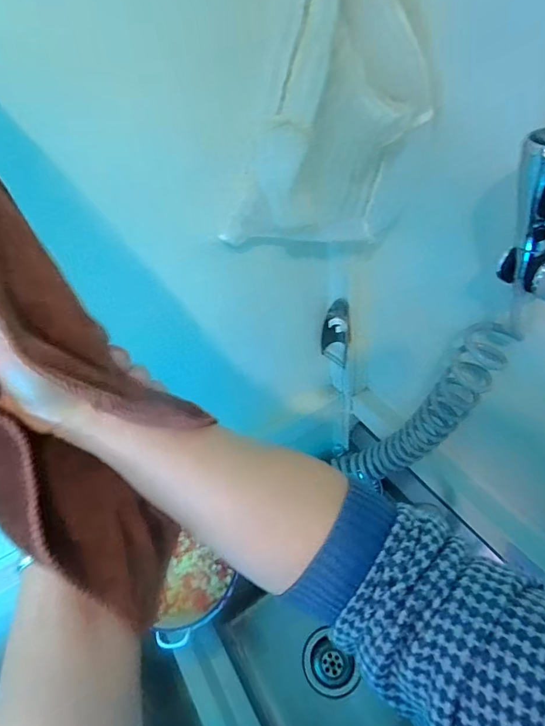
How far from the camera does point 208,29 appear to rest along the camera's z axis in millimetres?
387

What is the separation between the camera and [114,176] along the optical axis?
42.7 centimetres

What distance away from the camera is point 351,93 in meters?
0.411

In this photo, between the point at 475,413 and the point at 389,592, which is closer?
the point at 389,592

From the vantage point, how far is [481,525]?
618mm

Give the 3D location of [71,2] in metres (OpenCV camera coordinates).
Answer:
(-0.163, -0.294, 0.349)

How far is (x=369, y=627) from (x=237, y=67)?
474 millimetres

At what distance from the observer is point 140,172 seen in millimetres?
438

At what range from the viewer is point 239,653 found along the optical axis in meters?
0.759

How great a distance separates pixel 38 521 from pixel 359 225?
43.3 cm

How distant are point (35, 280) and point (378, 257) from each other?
0.479 metres

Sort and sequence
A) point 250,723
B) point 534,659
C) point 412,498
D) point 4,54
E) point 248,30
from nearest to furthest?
point 534,659
point 4,54
point 248,30
point 250,723
point 412,498

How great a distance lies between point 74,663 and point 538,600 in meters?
0.235

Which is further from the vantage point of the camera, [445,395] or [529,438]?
[445,395]

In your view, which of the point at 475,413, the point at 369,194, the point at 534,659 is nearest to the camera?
the point at 534,659

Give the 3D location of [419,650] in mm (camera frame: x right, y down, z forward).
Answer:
(74, 144, 204)

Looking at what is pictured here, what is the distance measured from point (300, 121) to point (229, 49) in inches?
4.58

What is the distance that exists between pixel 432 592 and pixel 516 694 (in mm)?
51

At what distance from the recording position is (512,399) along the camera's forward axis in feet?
1.555

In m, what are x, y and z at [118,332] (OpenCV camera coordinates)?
(-0.176, -0.036, 0.490)

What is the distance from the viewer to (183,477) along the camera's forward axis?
23.2cm

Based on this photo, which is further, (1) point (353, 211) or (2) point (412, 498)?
(2) point (412, 498)

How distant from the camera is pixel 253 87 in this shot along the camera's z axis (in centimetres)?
41.6
